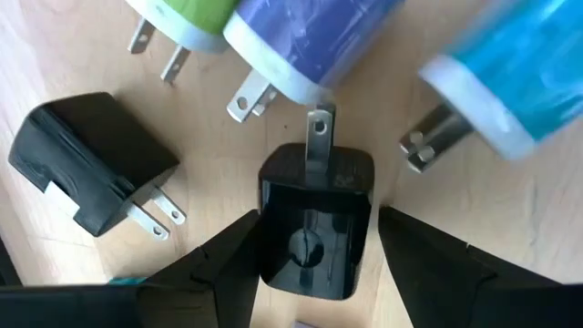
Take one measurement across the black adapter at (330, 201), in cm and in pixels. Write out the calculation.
Physical span: about 3.3 cm
Edge pixels: (259, 191), (371, 207)
Apparent span = sqrt((371 - 259)^2 + (207 - 191)^2) = 113 px
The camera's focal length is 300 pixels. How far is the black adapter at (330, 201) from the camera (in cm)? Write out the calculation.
Distance = focal length * physical span / apparent span = 300 * 3.3 / 113 = 8.8 cm
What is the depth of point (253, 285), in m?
0.09
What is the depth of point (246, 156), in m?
0.12
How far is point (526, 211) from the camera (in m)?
0.11
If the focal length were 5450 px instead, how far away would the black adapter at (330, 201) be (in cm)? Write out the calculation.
Distance = focal length * physical span / apparent span = 5450 * 3.3 / 113 = 159.2 cm
